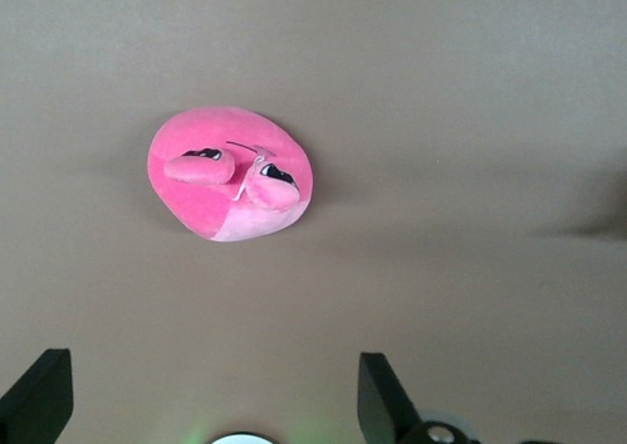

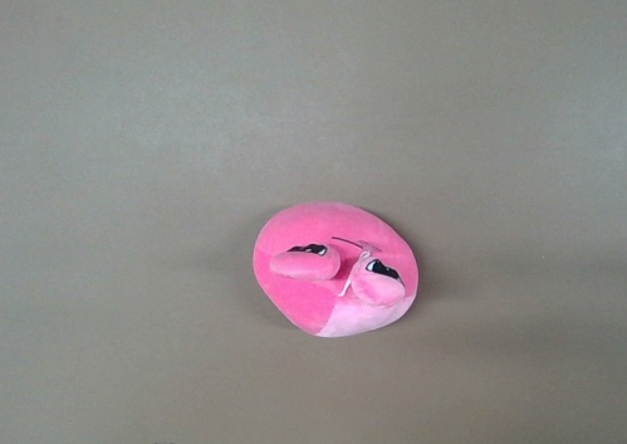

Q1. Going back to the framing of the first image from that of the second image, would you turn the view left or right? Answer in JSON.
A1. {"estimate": "right"}

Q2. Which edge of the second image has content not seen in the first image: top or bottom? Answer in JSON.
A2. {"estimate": "top"}

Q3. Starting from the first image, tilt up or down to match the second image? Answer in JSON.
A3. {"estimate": "up"}

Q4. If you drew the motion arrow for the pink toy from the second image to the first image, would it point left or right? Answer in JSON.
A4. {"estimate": "left"}

